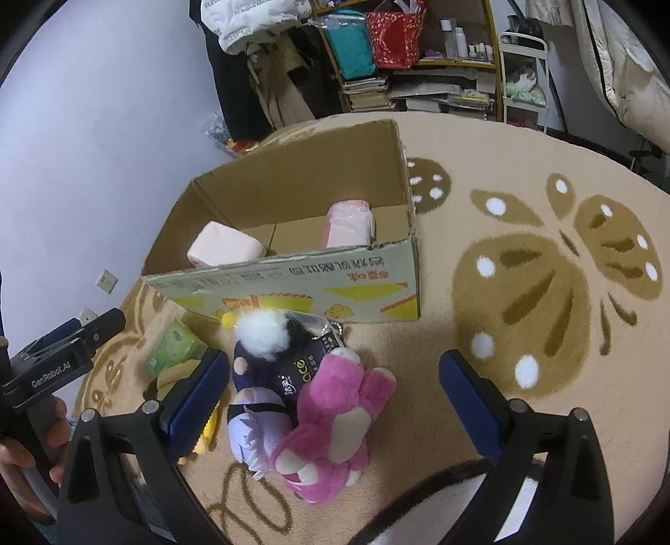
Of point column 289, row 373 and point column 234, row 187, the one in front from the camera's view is point column 289, row 373.
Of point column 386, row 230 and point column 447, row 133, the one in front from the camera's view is point column 386, row 230.
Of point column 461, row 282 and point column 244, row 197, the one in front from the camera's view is point column 461, row 282.
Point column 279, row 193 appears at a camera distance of 11.1 inches.
